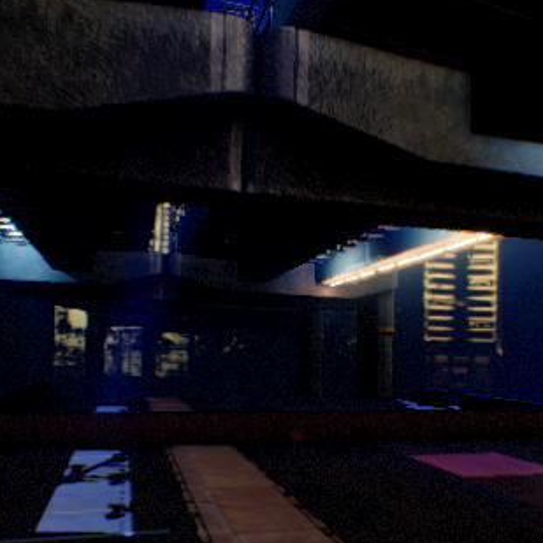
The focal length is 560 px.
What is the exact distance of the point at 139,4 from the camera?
1064 cm

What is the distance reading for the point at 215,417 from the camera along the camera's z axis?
1727 cm

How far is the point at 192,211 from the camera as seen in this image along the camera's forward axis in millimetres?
32270

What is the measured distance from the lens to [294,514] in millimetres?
9554

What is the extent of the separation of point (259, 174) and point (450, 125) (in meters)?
4.13

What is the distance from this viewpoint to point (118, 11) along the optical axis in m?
10.5

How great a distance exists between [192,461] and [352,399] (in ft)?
74.0

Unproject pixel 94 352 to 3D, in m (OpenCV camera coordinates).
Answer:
(-24.57, 11.67, 78.58)

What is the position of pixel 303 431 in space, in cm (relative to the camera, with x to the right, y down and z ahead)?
(106, 529, 1789)

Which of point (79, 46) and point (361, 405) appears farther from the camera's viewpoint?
point (361, 405)

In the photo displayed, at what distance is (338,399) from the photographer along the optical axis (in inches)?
1382

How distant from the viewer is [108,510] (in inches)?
380

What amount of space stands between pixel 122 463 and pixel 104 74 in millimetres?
8987

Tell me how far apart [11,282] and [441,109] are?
99.1 ft

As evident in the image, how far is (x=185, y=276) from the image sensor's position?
119ft

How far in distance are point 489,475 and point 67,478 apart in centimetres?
980

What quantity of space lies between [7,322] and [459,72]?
6835 centimetres

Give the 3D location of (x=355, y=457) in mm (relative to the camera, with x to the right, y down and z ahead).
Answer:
(2360, 5223, 15064)

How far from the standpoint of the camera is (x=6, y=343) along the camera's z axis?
226 ft
